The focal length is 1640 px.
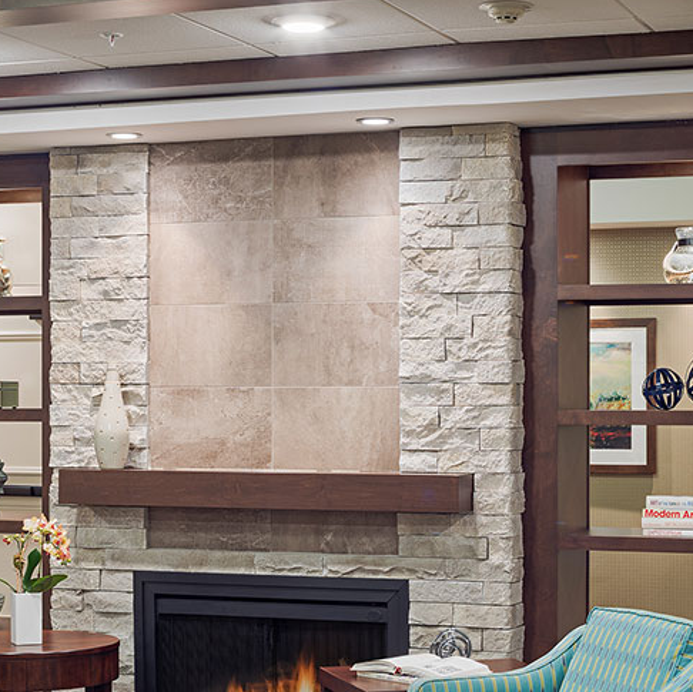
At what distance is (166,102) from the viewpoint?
18.6 ft

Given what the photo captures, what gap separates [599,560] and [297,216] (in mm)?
3817

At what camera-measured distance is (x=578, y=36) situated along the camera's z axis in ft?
16.7

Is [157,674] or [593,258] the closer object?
[157,674]

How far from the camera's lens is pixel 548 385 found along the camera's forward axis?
19.0ft

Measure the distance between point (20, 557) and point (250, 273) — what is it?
135cm

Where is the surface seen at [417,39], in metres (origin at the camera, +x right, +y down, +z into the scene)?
(0.21, -0.94, 5.08)

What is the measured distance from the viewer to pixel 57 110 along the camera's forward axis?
5.78 m

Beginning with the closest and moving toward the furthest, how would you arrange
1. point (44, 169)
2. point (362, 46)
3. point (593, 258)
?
1. point (362, 46)
2. point (44, 169)
3. point (593, 258)

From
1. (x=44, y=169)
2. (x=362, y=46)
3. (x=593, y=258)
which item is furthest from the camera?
(x=593, y=258)

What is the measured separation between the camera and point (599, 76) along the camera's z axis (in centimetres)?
528

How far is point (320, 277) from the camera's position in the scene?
5.89 m

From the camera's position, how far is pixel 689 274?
5.90 m

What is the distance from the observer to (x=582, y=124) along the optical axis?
577 cm

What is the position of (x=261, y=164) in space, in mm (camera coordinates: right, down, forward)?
(-308, -655, 5956)

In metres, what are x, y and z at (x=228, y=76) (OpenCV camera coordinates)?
(-0.38, -0.88, 5.36)

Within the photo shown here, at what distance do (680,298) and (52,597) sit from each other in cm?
254

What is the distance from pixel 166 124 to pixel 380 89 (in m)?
0.77

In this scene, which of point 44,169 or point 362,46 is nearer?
point 362,46

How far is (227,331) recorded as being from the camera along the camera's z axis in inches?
235

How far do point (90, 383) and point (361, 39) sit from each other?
1.80 m

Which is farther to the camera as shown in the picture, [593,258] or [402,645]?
[593,258]

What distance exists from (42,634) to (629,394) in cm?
450
